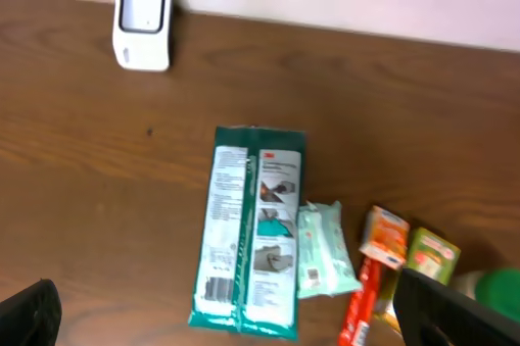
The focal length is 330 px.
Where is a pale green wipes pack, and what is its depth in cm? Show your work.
Location: (324, 250)
Edge pixels: (325, 205), (329, 295)
Apparent size = √((329 - 325)² + (295 - 205)²) = 90 px
Real size ≈ 12.3 cm
Distance = focal length × real size / apparent size = 330 × 12.3 / 90 = 45.1 cm
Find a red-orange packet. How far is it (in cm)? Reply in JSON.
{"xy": [371, 276], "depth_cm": 44.3}
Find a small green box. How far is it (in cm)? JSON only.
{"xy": [431, 256], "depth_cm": 43.2}
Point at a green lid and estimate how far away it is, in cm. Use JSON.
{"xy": [510, 296], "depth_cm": 36.8}
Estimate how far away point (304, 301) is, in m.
0.45
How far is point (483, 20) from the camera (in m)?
0.57
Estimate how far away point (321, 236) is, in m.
0.46
